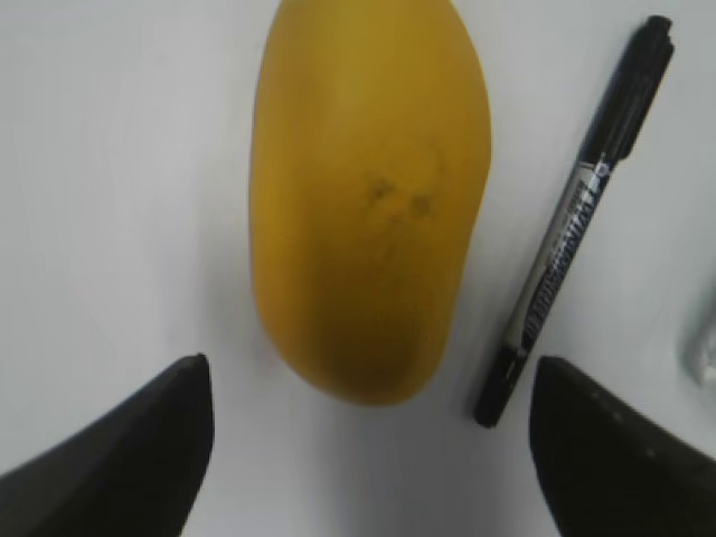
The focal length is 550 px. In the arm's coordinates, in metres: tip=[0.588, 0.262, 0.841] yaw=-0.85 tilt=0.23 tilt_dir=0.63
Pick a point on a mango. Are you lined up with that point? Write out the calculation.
Mango: pixel (371, 150)
Spot straight below the gripper: (365, 365)
Error right in the image: about 0.000 m
Error up in the image: about 0.053 m
Image right, in the arm's axes = (cos(yaw), sin(yaw)) = (cos(-0.85), sin(-0.85)) = (0.660, -0.751)
Image up, in the arm's axes = (-sin(yaw), cos(yaw)) = (0.751, 0.660)
Move = error right * image right + error up * image up = 0.000 * (0.660, -0.751) + 0.053 * (0.751, 0.660) = (0.040, 0.035) m
Target = tip + move = (0.588, 0.262) + (0.040, 0.035) = (0.628, 0.297) m
Length of the move = sqrt(0.040^2 + 0.035^2) = 0.053 m
Lined up (within 0.02 m)? 0.053 >= 0.02, so no
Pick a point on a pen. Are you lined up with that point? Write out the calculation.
Pen: pixel (620, 116)
Spot straight below the gripper: (365, 365)
Error right in the image: about 0.079 m
Error up in the image: about 0.066 m
Image right, in the arm's axes = (cos(yaw), sin(yaw)) = (cos(-0.85), sin(-0.85)) = (0.660, -0.751)
Image up, in the arm's axes = (-sin(yaw), cos(yaw)) = (0.751, 0.660)
Move = error right * image right + error up * image up = 0.079 * (0.660, -0.751) + 0.066 * (0.751, 0.660) = (0.102, -0.016) m
Target = tip + move = (0.588, 0.262) + (0.102, -0.016) = (0.690, 0.246) m
Length of the move = sqrt(0.102^2 + (-0.016)^2) = 0.103 m
Lined up (within 0.02 m)? 0.103 >= 0.02, so no
